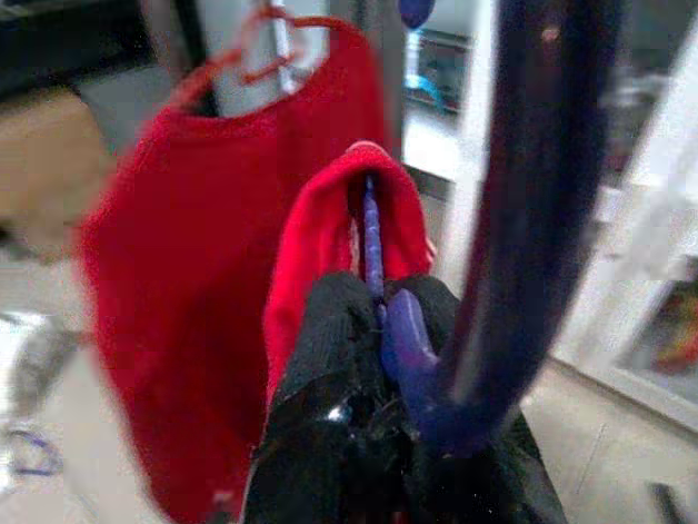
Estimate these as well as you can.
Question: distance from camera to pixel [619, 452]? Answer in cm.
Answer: 88.9

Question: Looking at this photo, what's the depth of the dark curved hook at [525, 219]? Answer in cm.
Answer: 5.0

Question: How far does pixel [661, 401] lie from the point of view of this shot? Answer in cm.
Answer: 87.3

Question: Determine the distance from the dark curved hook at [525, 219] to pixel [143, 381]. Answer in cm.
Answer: 30.5

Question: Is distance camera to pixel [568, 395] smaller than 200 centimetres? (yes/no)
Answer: Yes.

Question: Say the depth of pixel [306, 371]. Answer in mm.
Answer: 64

